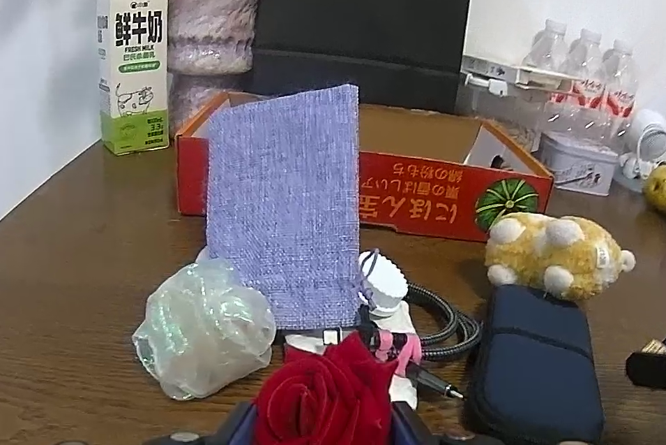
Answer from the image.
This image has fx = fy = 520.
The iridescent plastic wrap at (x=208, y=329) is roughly 0.069 m across.
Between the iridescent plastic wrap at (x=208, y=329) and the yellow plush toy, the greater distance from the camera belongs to the yellow plush toy.
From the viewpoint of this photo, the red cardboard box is 0.416 m away.
